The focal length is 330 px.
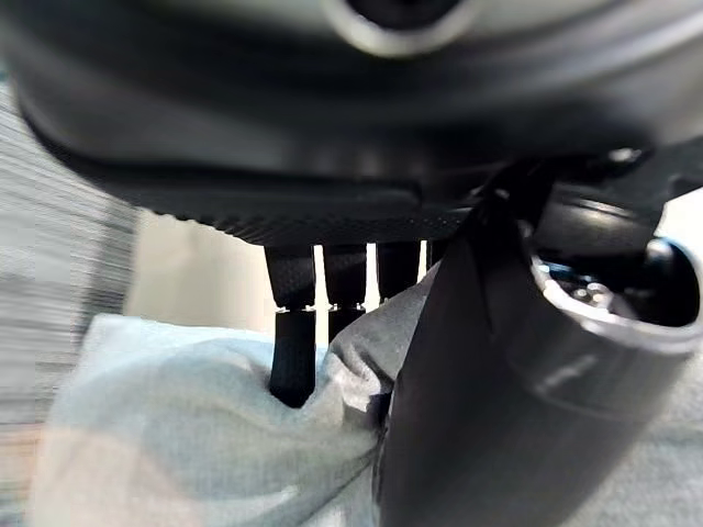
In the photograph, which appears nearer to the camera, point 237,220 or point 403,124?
point 403,124

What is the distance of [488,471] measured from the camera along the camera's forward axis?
6.4 cm

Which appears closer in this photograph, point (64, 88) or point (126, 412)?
point (64, 88)

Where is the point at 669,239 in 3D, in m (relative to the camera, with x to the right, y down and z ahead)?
(0.051, -0.006, 0.056)

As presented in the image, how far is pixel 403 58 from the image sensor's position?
0.04m

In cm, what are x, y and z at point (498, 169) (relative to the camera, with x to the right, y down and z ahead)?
(2.2, -1.8, 5.7)

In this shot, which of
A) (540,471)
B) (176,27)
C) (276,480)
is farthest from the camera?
(276,480)

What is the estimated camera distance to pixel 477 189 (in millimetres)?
62

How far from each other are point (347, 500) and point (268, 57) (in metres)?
0.10

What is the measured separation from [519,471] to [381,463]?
3.6 cm

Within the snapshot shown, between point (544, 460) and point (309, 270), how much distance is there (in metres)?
0.08

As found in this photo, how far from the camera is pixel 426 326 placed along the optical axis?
7.2cm

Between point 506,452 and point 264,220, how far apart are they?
0.220 ft

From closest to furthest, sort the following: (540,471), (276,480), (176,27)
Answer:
(176,27) < (540,471) < (276,480)

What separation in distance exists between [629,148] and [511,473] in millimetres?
59

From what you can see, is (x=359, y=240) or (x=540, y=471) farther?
(x=359, y=240)

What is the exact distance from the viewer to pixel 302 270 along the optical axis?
11.4cm

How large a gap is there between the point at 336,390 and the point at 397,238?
43 mm

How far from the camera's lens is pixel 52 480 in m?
0.10

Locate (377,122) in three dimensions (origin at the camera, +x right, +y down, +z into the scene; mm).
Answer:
(1, -23, 49)

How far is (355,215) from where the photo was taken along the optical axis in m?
0.07

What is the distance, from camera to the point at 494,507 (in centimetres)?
6.7

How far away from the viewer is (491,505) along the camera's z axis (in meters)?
0.07
